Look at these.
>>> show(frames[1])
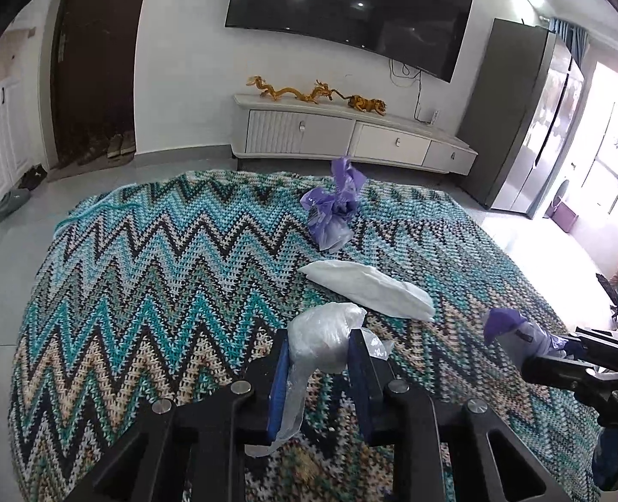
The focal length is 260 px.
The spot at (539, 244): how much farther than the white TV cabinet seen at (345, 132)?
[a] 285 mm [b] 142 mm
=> [a] 285 mm
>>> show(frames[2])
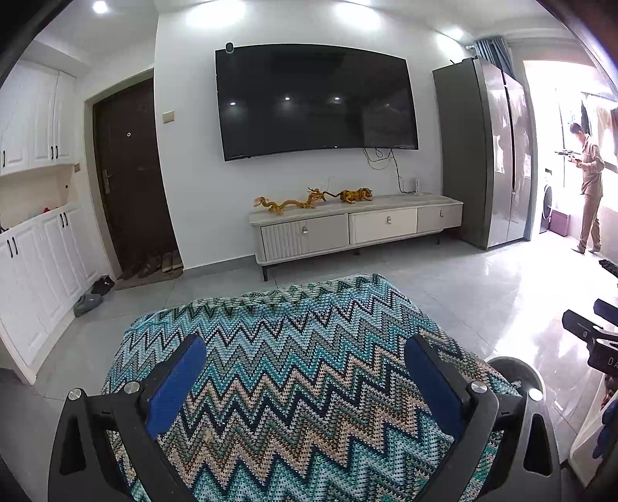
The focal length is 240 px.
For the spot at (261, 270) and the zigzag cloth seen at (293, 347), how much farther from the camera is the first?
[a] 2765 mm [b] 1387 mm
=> [b] 1387 mm
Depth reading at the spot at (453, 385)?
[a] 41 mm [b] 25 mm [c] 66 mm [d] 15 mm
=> [c] 66 mm
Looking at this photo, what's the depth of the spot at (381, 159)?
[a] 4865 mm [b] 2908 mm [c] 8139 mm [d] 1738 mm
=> [d] 1738 mm
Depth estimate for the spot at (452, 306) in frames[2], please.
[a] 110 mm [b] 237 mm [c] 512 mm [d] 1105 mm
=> [d] 1105 mm
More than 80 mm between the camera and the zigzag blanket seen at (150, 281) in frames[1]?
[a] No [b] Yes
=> [b] Yes
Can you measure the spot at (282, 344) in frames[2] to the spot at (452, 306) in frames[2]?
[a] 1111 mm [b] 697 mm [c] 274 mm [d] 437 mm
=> [a] 1111 mm
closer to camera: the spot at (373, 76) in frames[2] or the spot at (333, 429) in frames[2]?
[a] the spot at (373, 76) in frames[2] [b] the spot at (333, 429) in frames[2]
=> [b] the spot at (333, 429) in frames[2]
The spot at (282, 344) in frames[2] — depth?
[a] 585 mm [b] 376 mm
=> [b] 376 mm
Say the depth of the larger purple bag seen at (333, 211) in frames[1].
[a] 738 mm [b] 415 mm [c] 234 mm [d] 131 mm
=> [c] 234 mm
